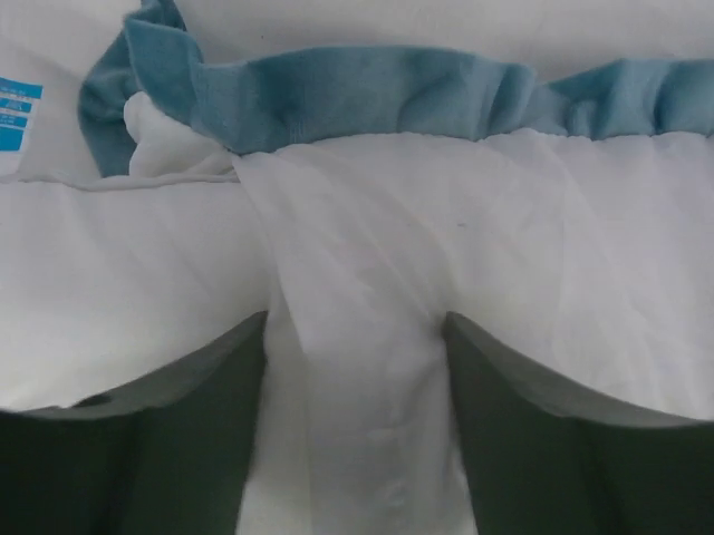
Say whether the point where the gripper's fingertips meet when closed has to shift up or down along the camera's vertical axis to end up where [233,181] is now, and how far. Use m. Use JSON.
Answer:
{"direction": "up", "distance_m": 0.048}

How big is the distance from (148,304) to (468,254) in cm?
10.2

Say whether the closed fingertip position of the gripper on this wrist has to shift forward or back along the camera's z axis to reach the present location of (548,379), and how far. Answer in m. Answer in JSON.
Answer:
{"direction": "back", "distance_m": 0.062}

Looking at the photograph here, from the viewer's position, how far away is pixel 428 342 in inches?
5.27

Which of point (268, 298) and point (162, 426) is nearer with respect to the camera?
point (162, 426)

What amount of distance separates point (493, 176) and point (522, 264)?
36mm

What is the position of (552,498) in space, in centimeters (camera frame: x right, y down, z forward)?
(3.0, 3.6, 6.7)

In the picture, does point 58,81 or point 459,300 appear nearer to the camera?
point 459,300

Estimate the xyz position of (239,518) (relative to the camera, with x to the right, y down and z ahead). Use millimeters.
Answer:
(-31, 66, 114)

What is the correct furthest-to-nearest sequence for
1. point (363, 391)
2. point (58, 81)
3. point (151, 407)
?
point (58, 81) → point (363, 391) → point (151, 407)

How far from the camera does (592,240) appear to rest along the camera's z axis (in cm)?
16.5

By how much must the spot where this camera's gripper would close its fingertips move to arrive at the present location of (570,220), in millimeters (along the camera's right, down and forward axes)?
(83, -37, 16)

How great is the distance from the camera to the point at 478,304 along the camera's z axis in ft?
0.47

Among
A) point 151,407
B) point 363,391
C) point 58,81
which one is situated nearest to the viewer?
point 151,407

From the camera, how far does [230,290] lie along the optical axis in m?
0.13

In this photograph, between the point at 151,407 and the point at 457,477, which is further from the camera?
the point at 457,477

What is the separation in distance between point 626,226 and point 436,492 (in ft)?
0.42

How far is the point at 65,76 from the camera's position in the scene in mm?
218

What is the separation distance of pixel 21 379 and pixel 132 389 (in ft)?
0.21

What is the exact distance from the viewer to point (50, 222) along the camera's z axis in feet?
0.43

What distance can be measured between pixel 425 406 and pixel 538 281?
0.06 metres

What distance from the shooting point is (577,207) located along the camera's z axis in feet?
0.56

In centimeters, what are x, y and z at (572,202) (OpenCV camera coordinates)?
(8.4, -2.7, 17.0)

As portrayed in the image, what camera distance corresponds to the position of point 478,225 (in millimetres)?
153

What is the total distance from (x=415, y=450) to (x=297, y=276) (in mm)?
61

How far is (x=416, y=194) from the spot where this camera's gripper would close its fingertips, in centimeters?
4.9

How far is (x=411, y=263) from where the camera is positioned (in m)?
0.14
